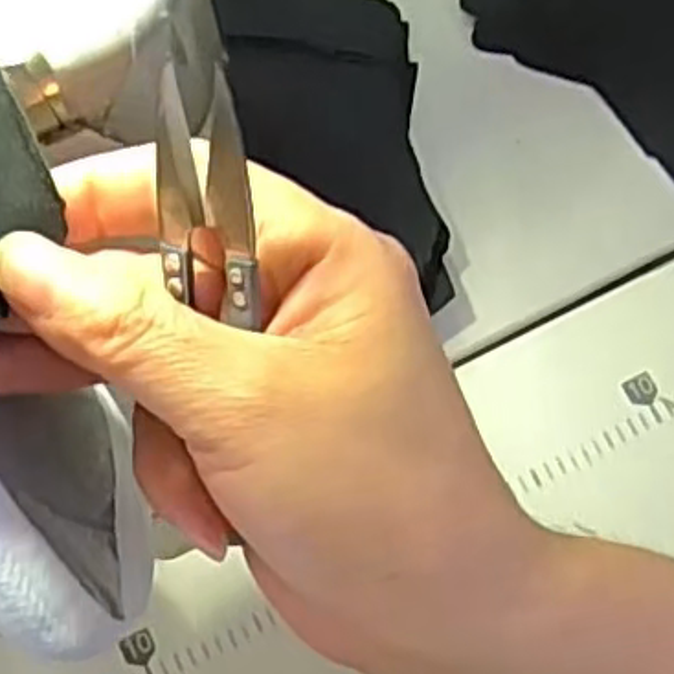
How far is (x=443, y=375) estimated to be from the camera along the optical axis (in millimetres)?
209

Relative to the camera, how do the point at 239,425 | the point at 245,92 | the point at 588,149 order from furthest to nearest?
the point at 588,149 → the point at 245,92 → the point at 239,425

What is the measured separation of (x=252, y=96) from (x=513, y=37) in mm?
114

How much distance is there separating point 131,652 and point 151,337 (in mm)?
193

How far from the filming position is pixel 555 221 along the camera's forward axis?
1.276 feet

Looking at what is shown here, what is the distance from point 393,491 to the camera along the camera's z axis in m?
0.191

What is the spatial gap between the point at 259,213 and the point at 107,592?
105 mm

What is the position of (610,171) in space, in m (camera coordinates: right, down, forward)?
(0.104, -0.063, 0.392)

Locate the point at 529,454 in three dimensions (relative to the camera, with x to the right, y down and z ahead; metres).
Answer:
(0.070, 0.043, 0.367)

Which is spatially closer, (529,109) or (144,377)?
(144,377)

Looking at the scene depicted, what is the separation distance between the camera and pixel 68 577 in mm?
243

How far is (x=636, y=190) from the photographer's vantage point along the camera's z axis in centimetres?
38.9

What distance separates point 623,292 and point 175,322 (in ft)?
0.756

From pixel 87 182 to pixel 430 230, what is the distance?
167 mm

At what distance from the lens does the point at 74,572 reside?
9.66 inches

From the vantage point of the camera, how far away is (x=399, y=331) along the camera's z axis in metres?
0.202

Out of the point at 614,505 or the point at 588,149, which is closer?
the point at 614,505

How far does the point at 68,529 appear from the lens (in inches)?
9.77

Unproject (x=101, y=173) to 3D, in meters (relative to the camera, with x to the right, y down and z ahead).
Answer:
(-0.047, -0.033, 0.212)

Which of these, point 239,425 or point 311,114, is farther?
point 311,114

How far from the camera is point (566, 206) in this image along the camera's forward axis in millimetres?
390

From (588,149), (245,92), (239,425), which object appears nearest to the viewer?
(239,425)

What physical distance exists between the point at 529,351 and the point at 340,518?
20.4 centimetres
